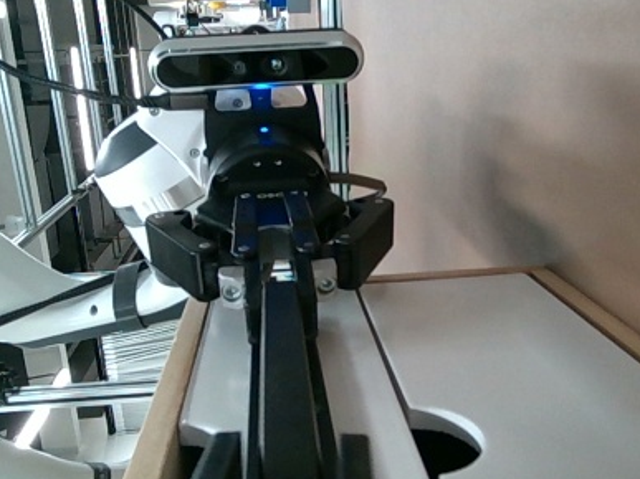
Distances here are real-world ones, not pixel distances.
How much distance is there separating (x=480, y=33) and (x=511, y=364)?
0.955 feet

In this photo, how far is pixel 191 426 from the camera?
0.714ft

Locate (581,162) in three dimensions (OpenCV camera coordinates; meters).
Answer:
(0.133, -0.039, 0.322)

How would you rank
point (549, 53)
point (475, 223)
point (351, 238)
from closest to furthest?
point (351, 238) → point (549, 53) → point (475, 223)

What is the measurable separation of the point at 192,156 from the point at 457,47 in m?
0.25

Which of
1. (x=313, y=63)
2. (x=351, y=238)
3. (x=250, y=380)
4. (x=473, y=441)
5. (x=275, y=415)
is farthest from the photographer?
(x=313, y=63)

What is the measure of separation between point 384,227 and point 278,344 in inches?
5.22

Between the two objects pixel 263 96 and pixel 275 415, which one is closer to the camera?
pixel 275 415

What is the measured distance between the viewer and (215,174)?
324 millimetres

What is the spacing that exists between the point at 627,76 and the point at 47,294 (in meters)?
0.41

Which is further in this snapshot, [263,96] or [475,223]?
[475,223]

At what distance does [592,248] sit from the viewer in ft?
1.03

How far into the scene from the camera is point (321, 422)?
0.19 metres

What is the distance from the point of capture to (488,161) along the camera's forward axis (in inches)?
18.21

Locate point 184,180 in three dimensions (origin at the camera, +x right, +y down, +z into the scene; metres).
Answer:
(-0.093, -0.040, 0.442)

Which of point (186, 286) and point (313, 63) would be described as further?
point (313, 63)

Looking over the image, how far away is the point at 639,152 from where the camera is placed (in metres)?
0.27

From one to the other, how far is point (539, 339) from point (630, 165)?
86mm

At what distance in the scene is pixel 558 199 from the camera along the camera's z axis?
35.1cm

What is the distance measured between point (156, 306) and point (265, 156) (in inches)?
8.68

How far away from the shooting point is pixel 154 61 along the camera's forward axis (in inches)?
12.15

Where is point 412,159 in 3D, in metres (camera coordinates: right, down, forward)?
(0.102, -0.089, 0.706)

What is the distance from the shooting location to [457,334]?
287 mm
